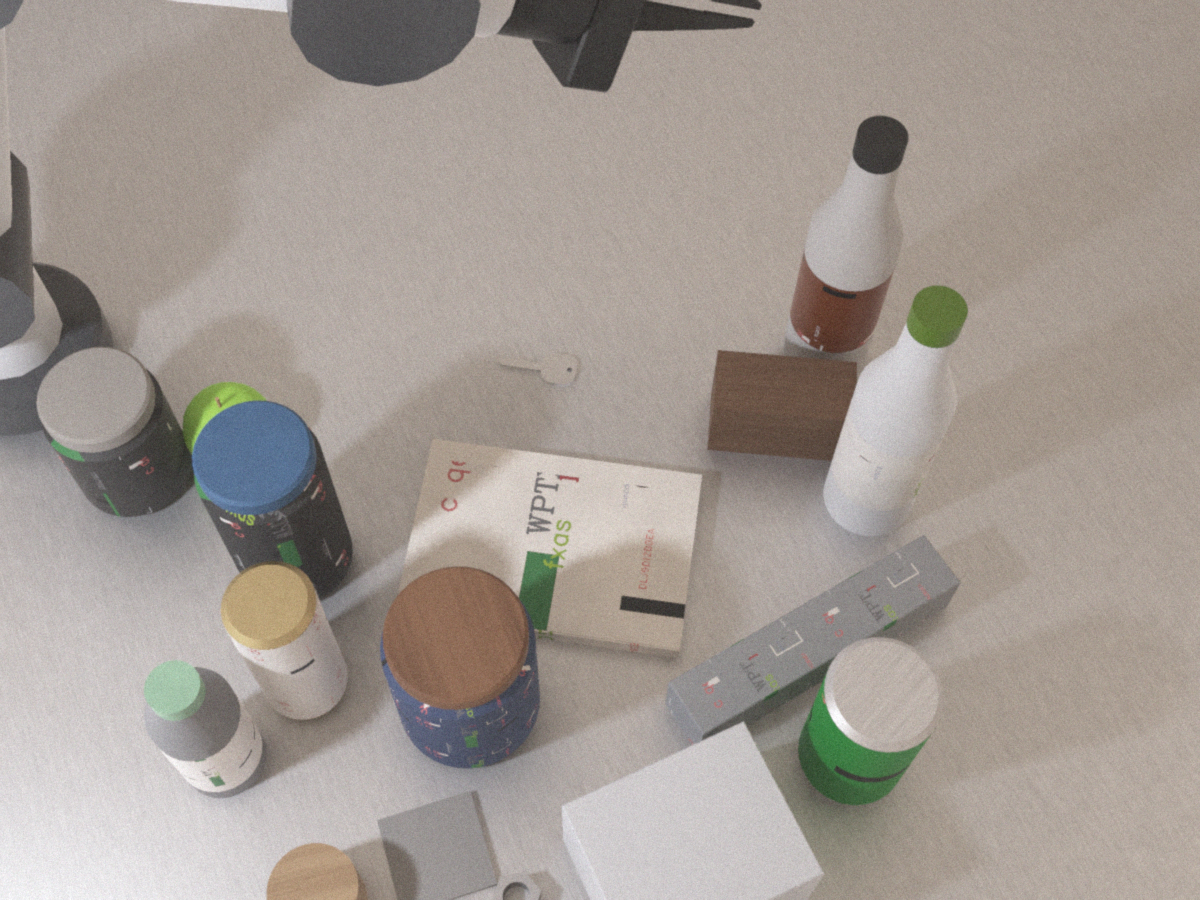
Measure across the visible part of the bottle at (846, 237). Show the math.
True span ≈ 5.8 cm
Edge pixels: (809, 229), (900, 250)
Apparent span = √((900 - 809)² + (250 - 229)²) = 93 px
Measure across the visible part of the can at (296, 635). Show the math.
True span ≈ 5.0 cm
Edge pixels: (245, 661), (327, 620)
Apparent span = √((327 - 245)² + (661 - 620)²) = 92 px
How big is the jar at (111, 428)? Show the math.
True span ≈ 11.9 cm
Edge pixels: (73, 353), (153, 511)
Apparent span = √((153 - 73)² + (511 - 353)²) = 177 px
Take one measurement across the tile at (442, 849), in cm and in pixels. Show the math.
True span ≈ 5.7 cm
Edge pixels: (389, 865), (483, 838)
Apparent span = √((483 - 389)² + (865 - 838)²) = 98 px
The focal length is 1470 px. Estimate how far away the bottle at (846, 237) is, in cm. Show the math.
Distance from the camera = focal length × true span / apparent span = 1470 × 5.8 / 93 = 91.7 cm
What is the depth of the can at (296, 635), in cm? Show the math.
Distance from the camera = focal length × true span / apparent span = 1470 × 5.0 / 92 = 79.9 cm
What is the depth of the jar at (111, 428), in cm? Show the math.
Distance from the camera = focal length × true span / apparent span = 1470 × 11.9 / 177 = 98.8 cm
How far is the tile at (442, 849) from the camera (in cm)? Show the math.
Distance from the camera = focal length × true span / apparent span = 1470 × 5.7 / 98 = 85.5 cm
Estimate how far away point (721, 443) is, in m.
1.009
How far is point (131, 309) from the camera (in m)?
1.068
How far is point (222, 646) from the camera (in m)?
0.948
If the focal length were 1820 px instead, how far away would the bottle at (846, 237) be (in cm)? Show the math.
Distance from the camera = focal length × true span / apparent span = 1820 × 5.8 / 93 = 113.5 cm
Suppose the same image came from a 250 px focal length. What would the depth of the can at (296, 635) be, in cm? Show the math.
Distance from the camera = focal length × true span / apparent span = 250 × 5.0 / 92 = 13.6 cm
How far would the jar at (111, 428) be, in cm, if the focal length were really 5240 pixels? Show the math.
Distance from the camera = focal length × true span / apparent span = 5240 × 11.9 / 177 = 352.3 cm
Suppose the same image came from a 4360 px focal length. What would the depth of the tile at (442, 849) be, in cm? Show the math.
Distance from the camera = focal length × true span / apparent span = 4360 × 5.7 / 98 = 253.6 cm
